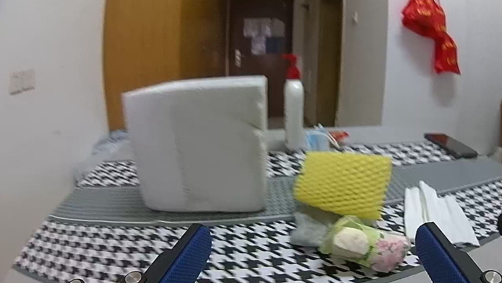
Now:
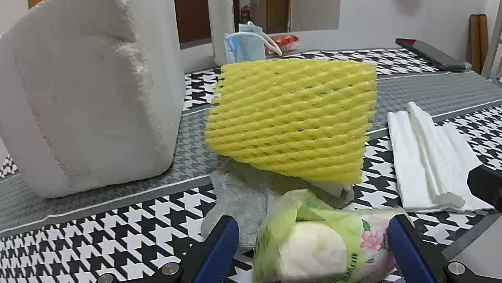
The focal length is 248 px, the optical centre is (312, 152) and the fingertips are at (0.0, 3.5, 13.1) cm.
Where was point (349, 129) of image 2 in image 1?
[375, 190]
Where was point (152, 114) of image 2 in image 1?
[263, 173]
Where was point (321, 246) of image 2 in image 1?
[356, 237]
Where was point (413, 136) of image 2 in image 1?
[419, 202]
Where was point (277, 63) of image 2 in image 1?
[339, 154]
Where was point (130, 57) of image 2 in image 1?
[259, 138]
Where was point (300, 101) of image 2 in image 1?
[351, 175]
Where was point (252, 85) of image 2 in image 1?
[324, 165]
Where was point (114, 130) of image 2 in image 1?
[237, 177]
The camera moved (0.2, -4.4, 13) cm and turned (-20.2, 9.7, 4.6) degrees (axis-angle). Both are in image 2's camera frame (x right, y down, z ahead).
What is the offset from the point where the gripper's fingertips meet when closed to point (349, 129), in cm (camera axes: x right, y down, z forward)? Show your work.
Same point in image 1: (375, 190)
Lens distortion: too large to triangulate
Depth ~ 13.6 cm
Right of the camera = (x - centre x) * depth / focal length = (349 - 312) * 13.6 / 248 = 2.0 cm
Down from the camera = (y - centre y) * depth / focal length = (129 - 152) * 13.6 / 248 = -1.3 cm
Offset = (right, down, depth) - fingertips = (2.0, -1.3, 13.6) - (0.0, 3.5, 13.1) = (2.0, -4.8, 0.5) cm
Is that point where the fingertips would close? no
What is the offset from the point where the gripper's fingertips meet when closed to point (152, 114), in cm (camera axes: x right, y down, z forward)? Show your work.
Same point in image 1: (263, 173)
Lens distortion: too large to triangulate
Depth ~ 14.6 cm
Right of the camera ~ -11.3 cm
Down from the camera ~ -2.6 cm
Offset = (right, down, depth) - fingertips = (-11.3, -2.6, 14.6) - (0.0, 3.5, 13.1) = (-11.3, -6.1, 1.5) cm
Is that point where the fingertips would close? no
